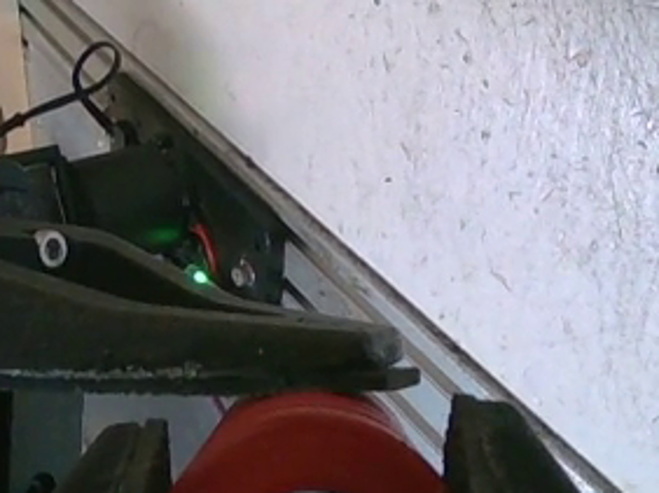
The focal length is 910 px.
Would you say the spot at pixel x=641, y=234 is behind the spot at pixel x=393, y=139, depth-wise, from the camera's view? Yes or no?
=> No
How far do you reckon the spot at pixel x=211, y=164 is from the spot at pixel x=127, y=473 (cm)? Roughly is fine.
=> 40 centimeters
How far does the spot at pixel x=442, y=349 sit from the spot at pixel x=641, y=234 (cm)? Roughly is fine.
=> 12 centimeters
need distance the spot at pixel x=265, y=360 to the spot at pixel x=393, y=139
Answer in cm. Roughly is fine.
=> 24 centimeters
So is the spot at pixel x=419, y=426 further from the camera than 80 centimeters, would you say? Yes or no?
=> No
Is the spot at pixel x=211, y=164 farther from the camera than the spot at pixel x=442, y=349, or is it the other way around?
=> The spot at pixel x=211, y=164
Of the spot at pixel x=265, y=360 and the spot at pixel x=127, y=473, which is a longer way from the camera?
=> The spot at pixel x=265, y=360
